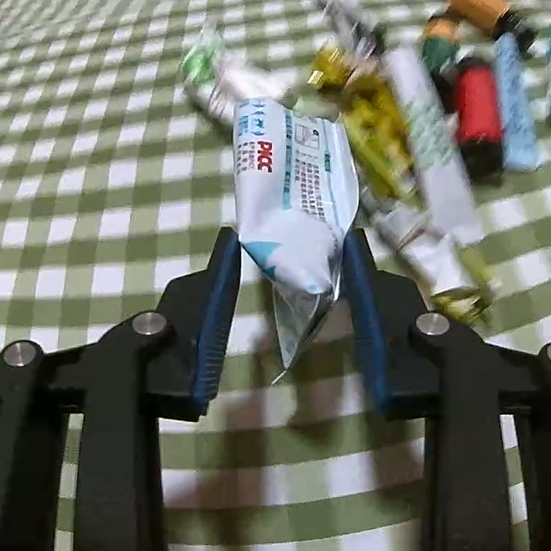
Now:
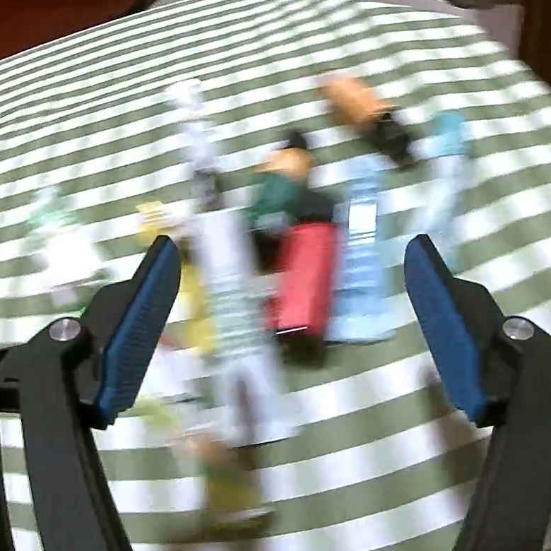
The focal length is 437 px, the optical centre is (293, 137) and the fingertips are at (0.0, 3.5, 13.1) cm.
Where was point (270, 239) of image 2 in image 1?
[445, 82]
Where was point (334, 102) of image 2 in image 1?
[463, 1]
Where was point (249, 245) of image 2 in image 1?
[429, 83]
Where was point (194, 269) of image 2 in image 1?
[392, 95]
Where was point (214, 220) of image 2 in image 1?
[403, 56]
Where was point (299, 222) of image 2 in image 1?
[466, 71]
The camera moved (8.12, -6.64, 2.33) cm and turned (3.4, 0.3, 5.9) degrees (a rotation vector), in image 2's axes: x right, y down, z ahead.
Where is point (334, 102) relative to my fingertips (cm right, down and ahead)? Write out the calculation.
Same point in image 1: (463, 1)
Lens distortion: too large to triangulate
Estimated depth ≈ 25.5 cm
Right of the camera = (x - centre x) * depth / focal length = (334 - 293) * 25.5 / 437 = 2.4 cm
Down from the camera = (y - centre y) * depth / focal length = (102 - 137) * 25.5 / 437 = -2.0 cm
Offset = (right, down, depth) - fingertips = (2.4, -2.0, 25.5) - (0.0, 3.5, 13.1) = (2.4, -5.5, 12.4) cm
Between the fingers? no
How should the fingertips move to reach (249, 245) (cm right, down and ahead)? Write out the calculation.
Same point in image 1: (429, 83)
Lens distortion: small
With the camera's turn undone = (429, 83) rotated by (-3.4, -0.3, -5.9) degrees = (421, 96)
Disparity in x = 421 - 249 = 172 px
Pixels from centre = 421 - 293 = 128 px
Depth = (focal length * move right - pixels from centre * move ahead) / disparity = (437 * 8.12 - 128 * 2.33) / 172 = (3548.44 - 298.24) / 172 = 3250.2 / 172 = 18.9 cm
Right of the camera = (x - centre x) * depth / focal length = (249 - 293) * 18.9 / 437 = -1.9 cm
Down from the camera = (y - centre y) * depth / focal length = (245 - 137) * 18.9 / 437 = 4.7 cm
Offset = (right, down, depth) - fingertips = (-1.9, 4.7, 18.9) - (0.0, 3.5, 13.1) = (-1.9, 1.2, 5.8) cm
Between the fingers? no
